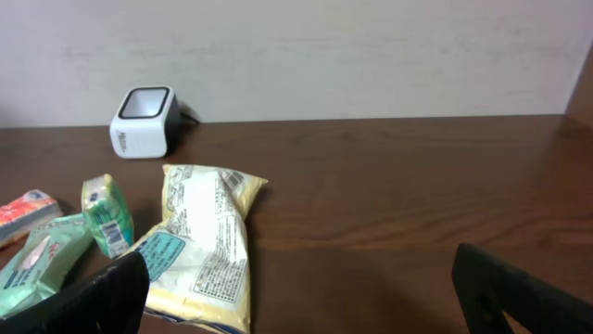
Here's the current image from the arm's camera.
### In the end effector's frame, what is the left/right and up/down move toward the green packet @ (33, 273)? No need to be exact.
232 mm left / 125 mm down

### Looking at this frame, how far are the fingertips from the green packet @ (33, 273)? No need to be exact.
293 mm

